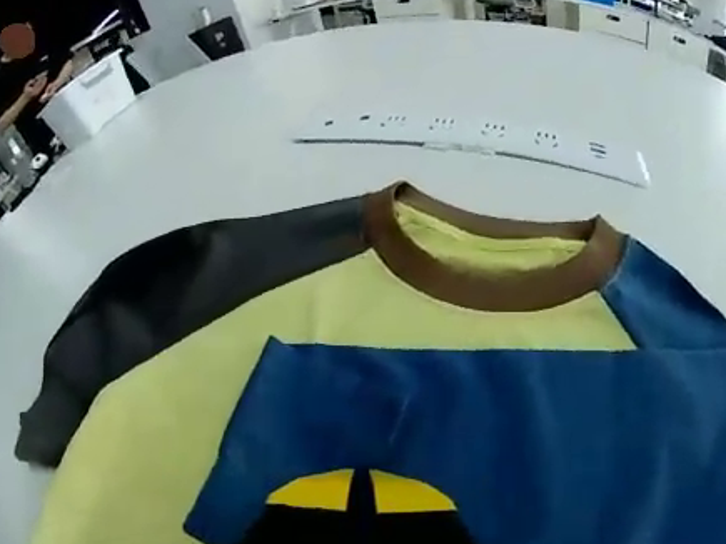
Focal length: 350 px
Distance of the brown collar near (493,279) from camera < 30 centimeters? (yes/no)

Yes

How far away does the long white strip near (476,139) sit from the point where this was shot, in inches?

Looks like 9.6 inches.

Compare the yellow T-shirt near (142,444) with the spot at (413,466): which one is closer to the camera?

That's the spot at (413,466).

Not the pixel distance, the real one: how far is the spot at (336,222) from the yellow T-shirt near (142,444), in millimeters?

Around 164 millimeters, point to point.

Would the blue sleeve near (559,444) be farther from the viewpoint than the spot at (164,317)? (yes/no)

No

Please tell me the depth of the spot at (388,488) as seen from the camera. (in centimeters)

I'd estimate 8.9 centimeters.

